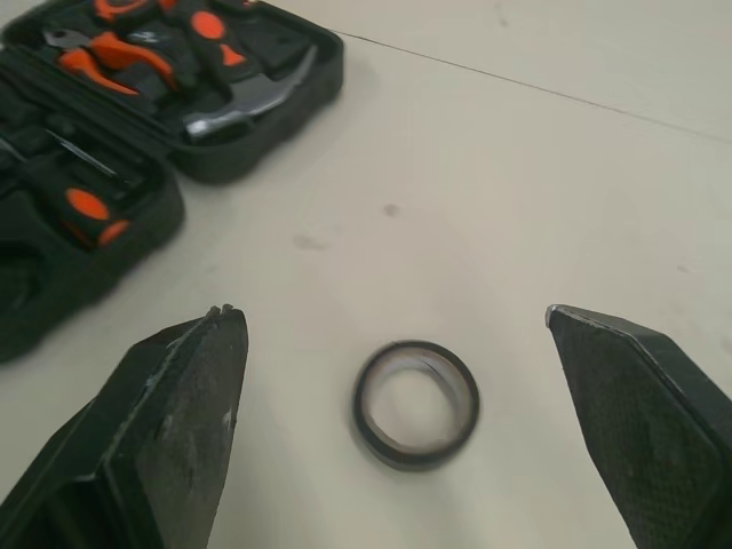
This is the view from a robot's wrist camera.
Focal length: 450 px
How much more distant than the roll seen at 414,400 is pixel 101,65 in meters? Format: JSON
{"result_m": 0.131}
